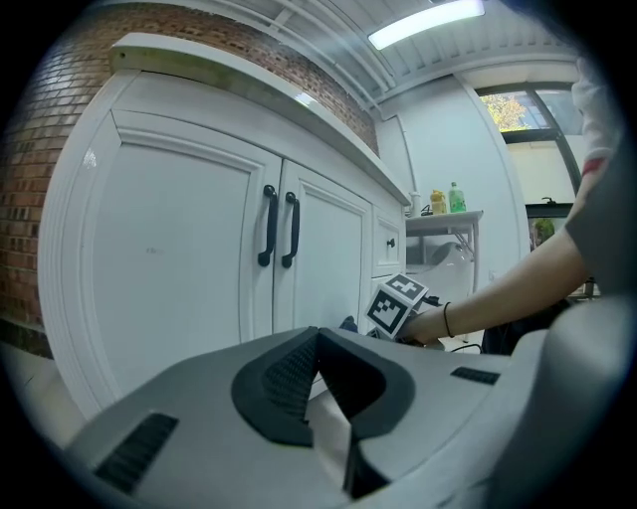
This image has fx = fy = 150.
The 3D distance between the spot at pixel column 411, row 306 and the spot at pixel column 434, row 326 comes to 5.8 cm.
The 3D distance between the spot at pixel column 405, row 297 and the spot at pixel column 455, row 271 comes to 95.1 cm.
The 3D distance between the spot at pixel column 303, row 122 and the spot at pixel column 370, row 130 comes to 210.0 cm.
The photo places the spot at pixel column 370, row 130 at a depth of 164.3 cm.
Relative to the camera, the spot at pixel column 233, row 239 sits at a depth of 19.0 cm.
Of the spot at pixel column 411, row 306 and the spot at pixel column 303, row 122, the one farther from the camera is the spot at pixel column 303, row 122.
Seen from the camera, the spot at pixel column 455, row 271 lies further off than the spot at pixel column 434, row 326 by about 58.3 cm.
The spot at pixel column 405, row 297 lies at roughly 19.0 cm from the camera.
